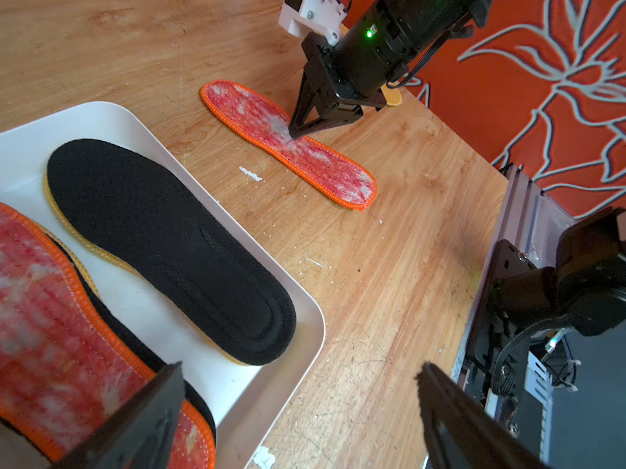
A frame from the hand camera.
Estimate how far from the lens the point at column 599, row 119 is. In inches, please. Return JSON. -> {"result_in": 17.2}
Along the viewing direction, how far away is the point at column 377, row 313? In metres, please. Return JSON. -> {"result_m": 0.281}
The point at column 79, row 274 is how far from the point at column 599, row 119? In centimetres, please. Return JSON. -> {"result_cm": 69.2}
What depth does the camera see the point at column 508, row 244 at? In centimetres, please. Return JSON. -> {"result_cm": 40.9}
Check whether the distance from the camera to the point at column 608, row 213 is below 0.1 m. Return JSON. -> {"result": false}
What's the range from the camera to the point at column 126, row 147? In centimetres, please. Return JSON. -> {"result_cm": 22.2}
